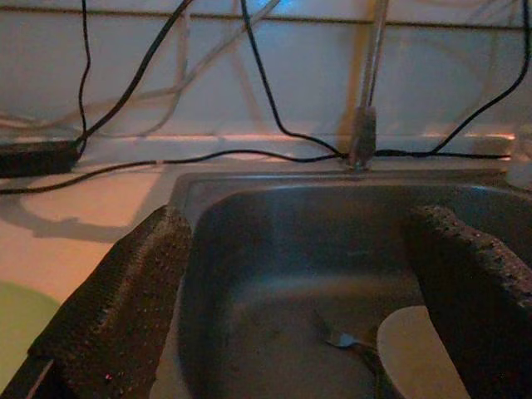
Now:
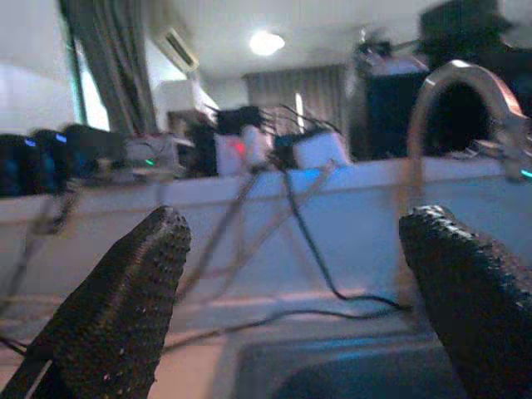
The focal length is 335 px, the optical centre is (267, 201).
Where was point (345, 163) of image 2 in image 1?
out of view
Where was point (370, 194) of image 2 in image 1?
[329, 27]
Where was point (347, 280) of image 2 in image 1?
[292, 124]
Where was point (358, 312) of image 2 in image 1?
[299, 156]
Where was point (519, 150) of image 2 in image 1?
out of view
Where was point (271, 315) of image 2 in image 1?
[212, 152]
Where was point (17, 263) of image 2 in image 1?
out of view
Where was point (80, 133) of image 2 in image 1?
out of view
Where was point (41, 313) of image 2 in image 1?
out of view
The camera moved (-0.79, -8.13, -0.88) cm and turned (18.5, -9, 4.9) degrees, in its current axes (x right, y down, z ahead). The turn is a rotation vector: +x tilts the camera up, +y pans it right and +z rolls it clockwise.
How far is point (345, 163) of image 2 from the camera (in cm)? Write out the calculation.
Match in image 1: out of view, so can't triangulate
Estimated depth ≈ 46.2 cm
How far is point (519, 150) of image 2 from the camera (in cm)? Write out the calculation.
Match in image 1: out of view, so can't triangulate
Estimated depth ≈ 26.2 cm
